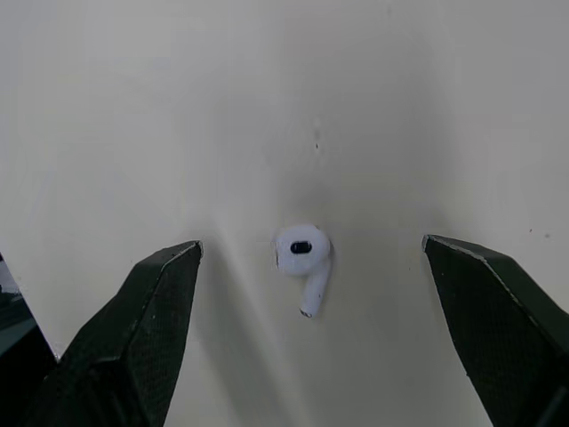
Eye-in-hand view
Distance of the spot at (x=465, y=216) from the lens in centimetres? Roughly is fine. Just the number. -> 11
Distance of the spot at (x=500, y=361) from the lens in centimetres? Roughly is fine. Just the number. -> 7
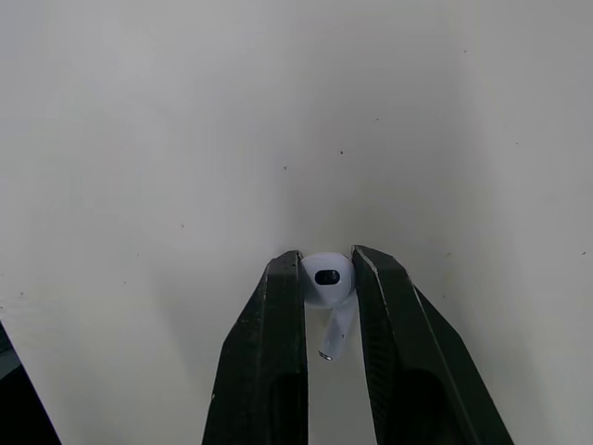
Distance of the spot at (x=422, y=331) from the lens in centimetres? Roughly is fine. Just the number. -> 7
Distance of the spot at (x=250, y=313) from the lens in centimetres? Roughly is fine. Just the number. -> 7
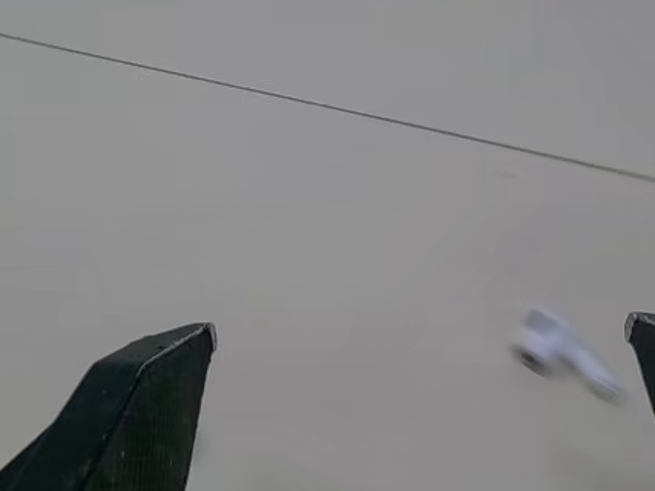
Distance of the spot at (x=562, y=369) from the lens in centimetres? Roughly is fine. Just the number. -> 15
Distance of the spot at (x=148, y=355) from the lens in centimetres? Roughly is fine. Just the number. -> 8
